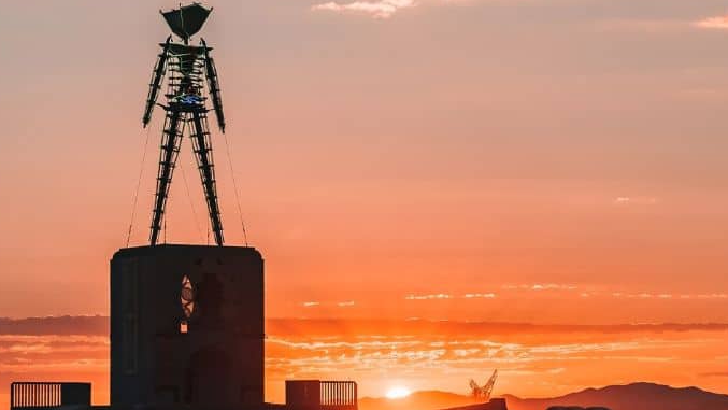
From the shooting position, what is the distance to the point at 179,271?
7951 cm

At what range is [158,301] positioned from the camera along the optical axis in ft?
259

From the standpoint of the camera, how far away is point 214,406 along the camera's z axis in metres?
76.9

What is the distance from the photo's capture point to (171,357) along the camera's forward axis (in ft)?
259

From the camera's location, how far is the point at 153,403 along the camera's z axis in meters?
78.2

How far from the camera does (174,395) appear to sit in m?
79.0
